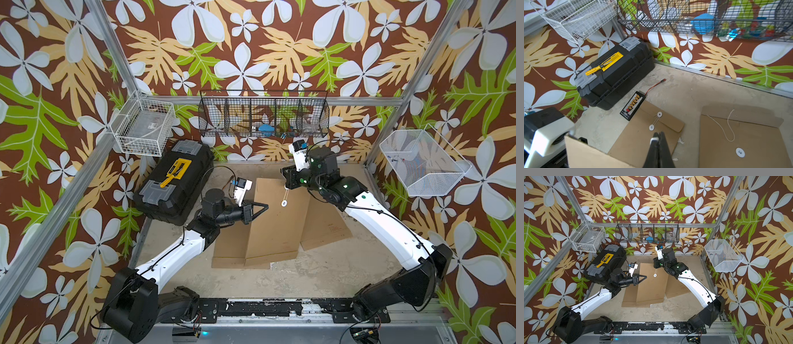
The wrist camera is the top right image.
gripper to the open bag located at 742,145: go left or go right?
Right

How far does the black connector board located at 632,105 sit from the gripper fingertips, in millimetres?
426 mm

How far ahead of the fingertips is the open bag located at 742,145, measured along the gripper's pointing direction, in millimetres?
136 mm

